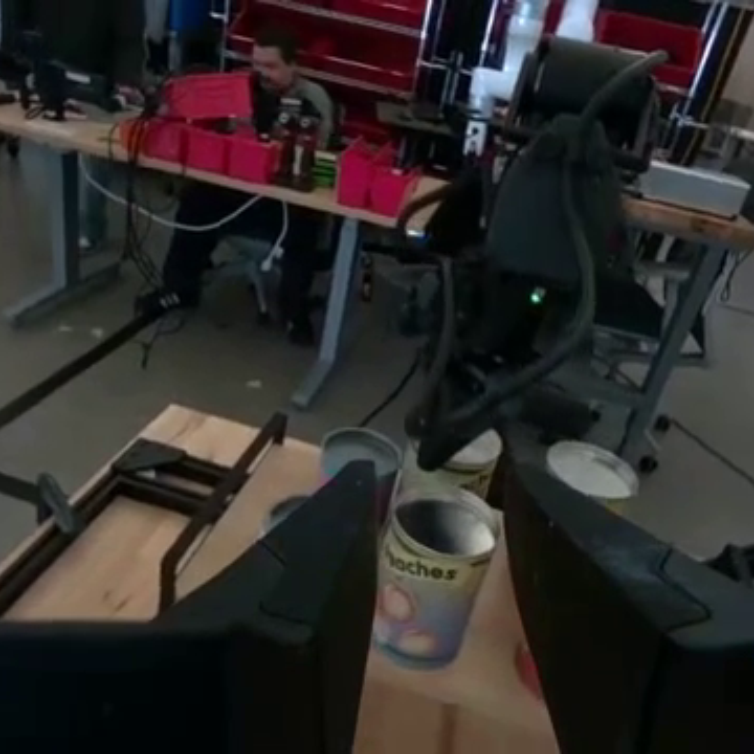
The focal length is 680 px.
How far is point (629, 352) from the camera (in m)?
2.382
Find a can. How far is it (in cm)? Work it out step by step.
Position in the image: (440, 537)
Edges: (405, 665), (454, 488)
Apparent size = sqrt((454 - 405)^2 + (665 - 488)^2) = 184 px
Real size: about 11.6 cm
Depth = focal length * real size / apparent size = 680 * 11.6 / 184 = 42.9 cm
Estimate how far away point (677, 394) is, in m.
3.195
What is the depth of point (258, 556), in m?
0.072
